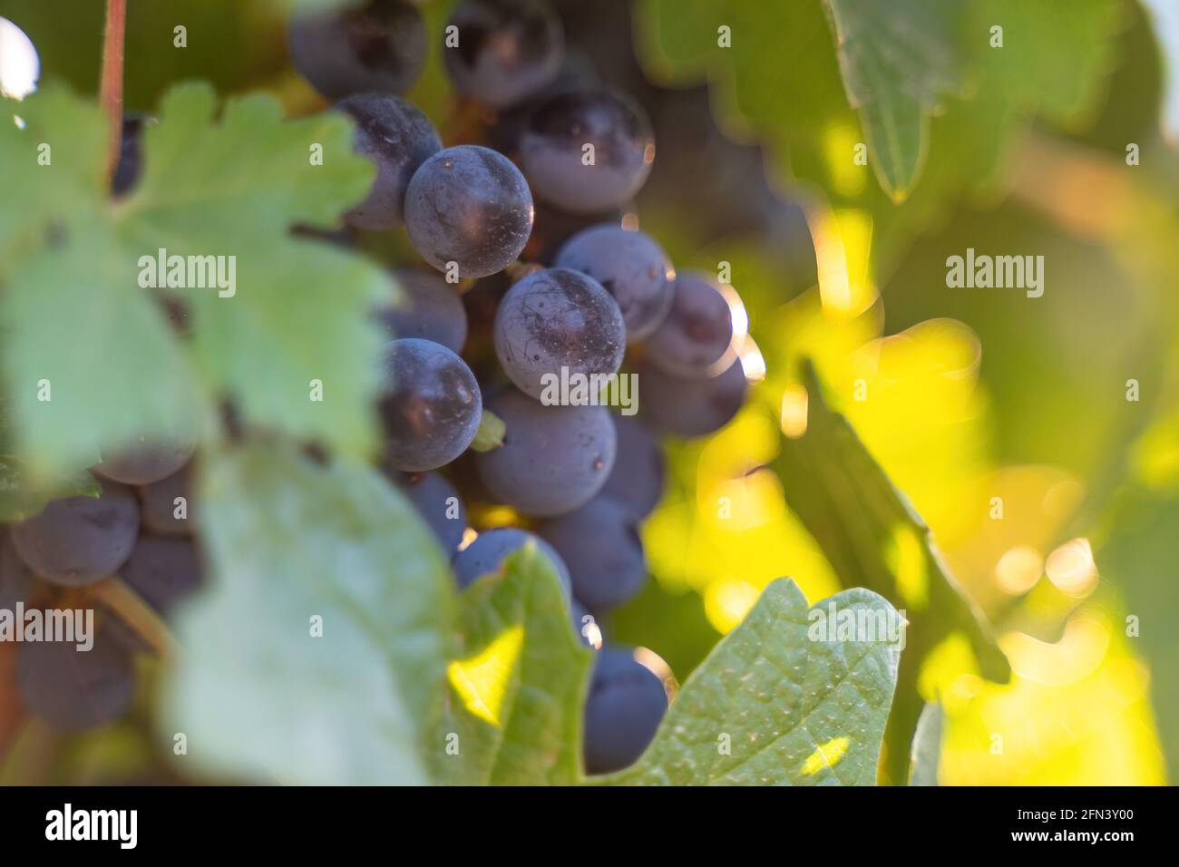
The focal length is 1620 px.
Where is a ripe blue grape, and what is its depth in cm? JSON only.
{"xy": [547, 454], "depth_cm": 17.6}
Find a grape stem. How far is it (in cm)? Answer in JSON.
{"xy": [136, 614], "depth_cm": 17.9}
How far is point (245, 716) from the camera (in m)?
0.120
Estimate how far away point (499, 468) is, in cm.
17.7
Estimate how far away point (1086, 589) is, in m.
0.237
